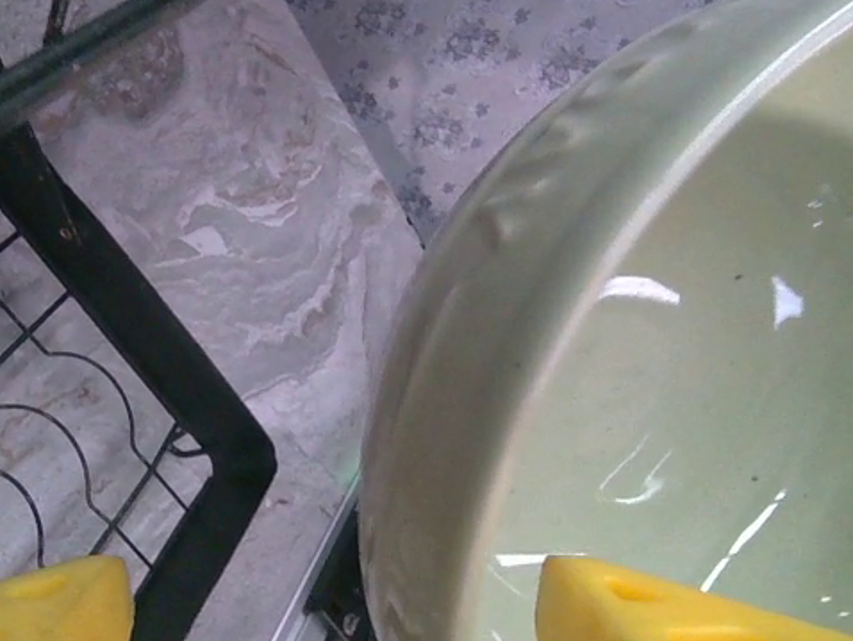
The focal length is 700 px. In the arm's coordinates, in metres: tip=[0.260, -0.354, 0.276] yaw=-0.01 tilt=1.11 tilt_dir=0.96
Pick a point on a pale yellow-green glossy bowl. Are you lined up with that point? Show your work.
Pale yellow-green glossy bowl: pixel (634, 374)
Spot straight below the gripper: (334, 595)
Gap right in the picture ≈ 0.053 m
Gap up in the picture ≈ 0.038 m
Picture right, in the arm's axes = (cos(yaw), sin(yaw)) = (cos(-0.01), sin(-0.01)) = (1.000, -0.010)
Picture up, in the arm's axes = (-sin(yaw), cos(yaw)) = (0.010, 1.000)
Move = gap right * picture right + gap up * picture up = 0.053 * (1.000, -0.010) + 0.038 * (0.010, 1.000) = (0.053, 0.037) m
Goal = tip + move = (0.260, -0.354) + (0.053, 0.037) = (0.313, -0.317) m
Length of the move = sqrt(0.053^2 + 0.037^2) = 0.065 m
Lined up (within 0.02 m)? 0.065 >= 0.02, so no
